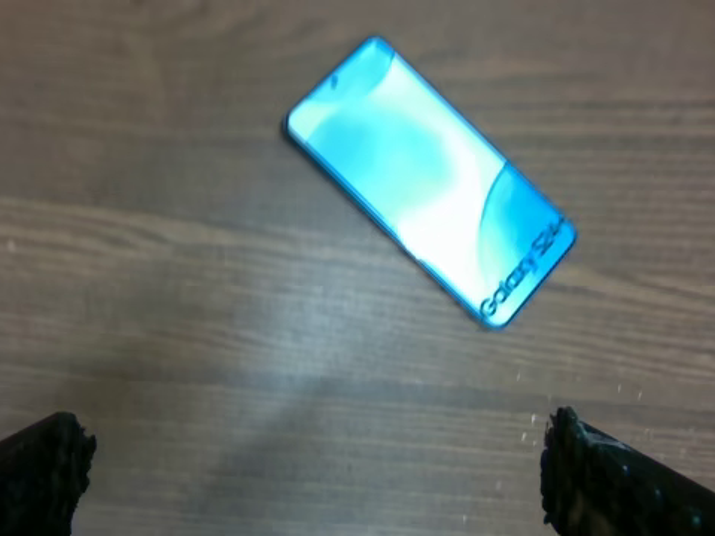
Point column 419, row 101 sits 25.9 cm from the camera.
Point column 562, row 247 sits 26.7 cm from the camera.
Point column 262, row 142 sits 24.8 cm from the camera.
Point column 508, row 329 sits 26.3 cm from the camera.
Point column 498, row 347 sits 26.0 cm from the camera.
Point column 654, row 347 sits 28.1 cm from the camera.
